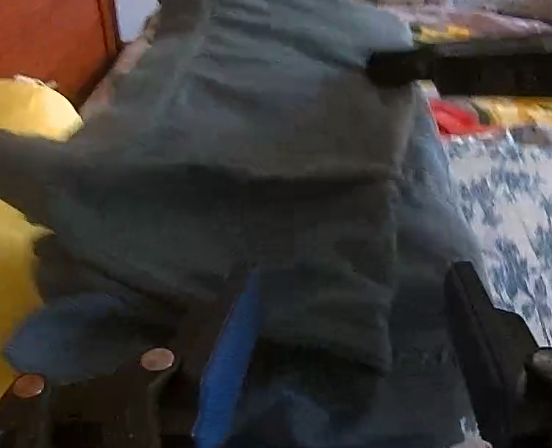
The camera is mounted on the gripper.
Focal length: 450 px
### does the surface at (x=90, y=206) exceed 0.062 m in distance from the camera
yes

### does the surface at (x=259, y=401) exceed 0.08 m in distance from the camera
yes

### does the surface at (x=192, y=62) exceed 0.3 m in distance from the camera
no

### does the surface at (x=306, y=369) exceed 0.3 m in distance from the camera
no

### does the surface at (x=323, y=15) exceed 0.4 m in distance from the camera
no

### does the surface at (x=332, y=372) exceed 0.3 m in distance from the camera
no

